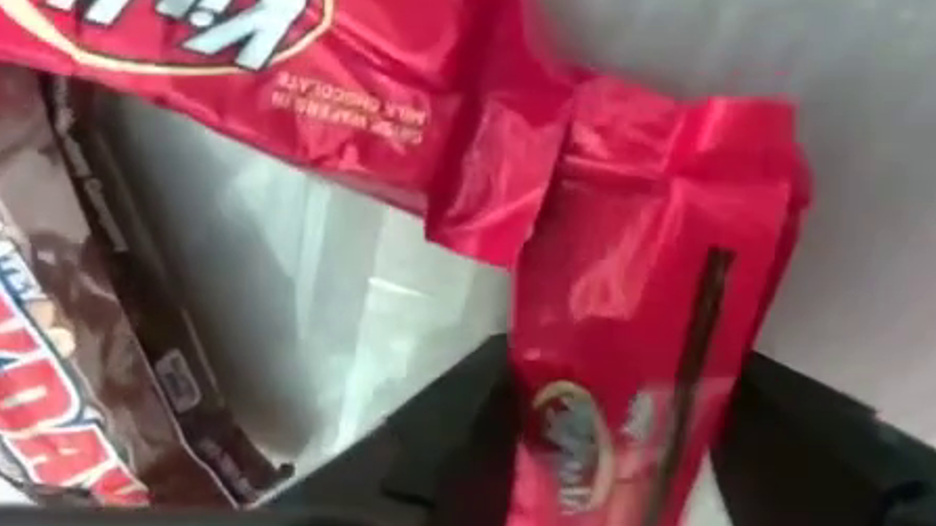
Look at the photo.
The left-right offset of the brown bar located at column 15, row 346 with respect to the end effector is 0.080 m left.
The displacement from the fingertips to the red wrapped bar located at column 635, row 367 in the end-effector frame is 0.000 m right, 0.016 m up and 0.026 m back.
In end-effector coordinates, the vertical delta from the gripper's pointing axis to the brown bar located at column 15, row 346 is 0.014 m up.
